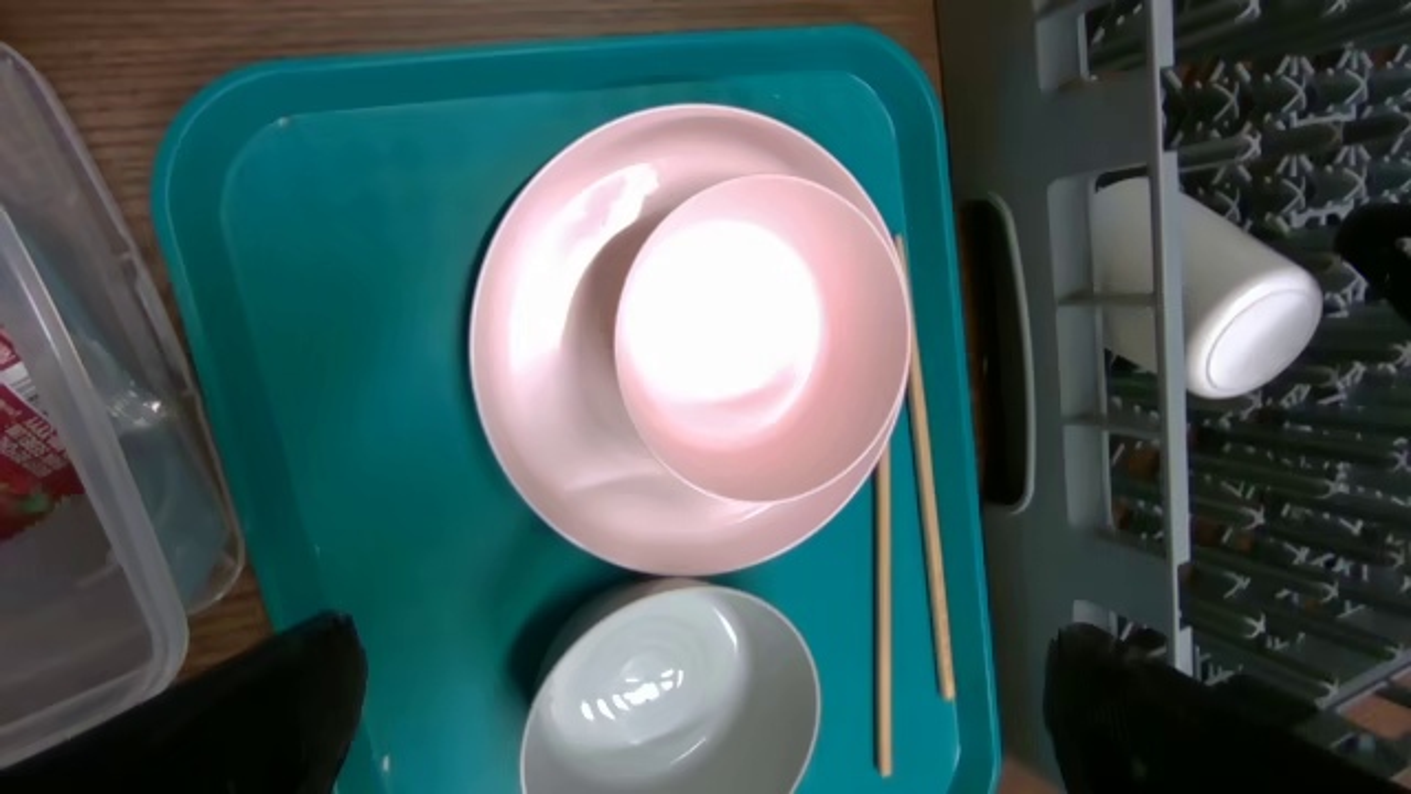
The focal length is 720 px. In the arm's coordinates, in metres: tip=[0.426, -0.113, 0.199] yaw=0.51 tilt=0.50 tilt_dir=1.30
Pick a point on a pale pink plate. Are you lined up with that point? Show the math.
Pale pink plate: pixel (589, 477)
Going straight down, the gripper lands at: (525, 436)
Offset right in the image ≈ 0.025 m
Offset up in the image ≈ -0.017 m
Image right, in the arm's axes = (cos(yaw), sin(yaw)) = (cos(0.51), sin(0.51)) = (0.873, 0.488)
Image up, in the arm's axes = (-sin(yaw), cos(yaw)) = (-0.488, 0.873)
Move = offset right × image right + offset up × image up = 0.025 × (0.873, 0.488) + (-0.017) × (-0.488, 0.873) = (0.030, -0.003) m
Goal = tip + move = (0.426, -0.113) + (0.030, -0.003) = (0.456, -0.116) m
Length of the move = √(0.030² + (-0.003)²) = 0.030 m
Lined up (within 0.02 m)? 0.030 ≥ 0.02, so no
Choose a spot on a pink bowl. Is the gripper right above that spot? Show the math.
Pink bowl: pixel (761, 349)
Going straight down, the gripper lands at: (525, 436)
Offset right in the image ≈ 0.099 m
Offset up in the image ≈ 0.032 m
Image right, in the arm's axes = (cos(yaw), sin(yaw)) = (cos(0.51), sin(0.51)) = (0.873, 0.488)
Image up, in the arm's axes = (-sin(yaw), cos(yaw)) = (-0.488, 0.873)
Move = offset right × image right + offset up × image up = 0.099 × (0.873, 0.488) + 0.032 × (-0.488, 0.873) = (0.071, 0.076) m
Goal = tip + move = (0.426, -0.113) + (0.071, 0.076) = (0.497, -0.037) m
Length of the move = √(0.071² + 0.076²) = 0.104 m
Lined up (within 0.02 m)? 0.104 ≥ 0.02, so no
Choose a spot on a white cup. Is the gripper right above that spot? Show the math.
White cup: pixel (1251, 294)
Going straight down, the gripper lands at: (525, 436)
Offset right in the image ≈ 0.257 m
Offset up in the image ≈ 0.057 m
Image right, in the arm's axes = (cos(yaw), sin(yaw)) = (cos(0.51), sin(0.51)) = (0.873, 0.488)
Image up, in the arm's axes = (-sin(yaw), cos(yaw)) = (-0.488, 0.873)
Move = offset right × image right + offset up × image up = 0.257 × (0.873, 0.488) + 0.057 × (-0.488, 0.873) = (0.197, 0.175) m
Goal = tip + move = (0.426, -0.113) + (0.197, 0.175) = (0.623, 0.062) m
Length of the move = √(0.197² + 0.175²) = 0.264 m
Lined up (within 0.02 m)? 0.264 ≥ 0.02, so no
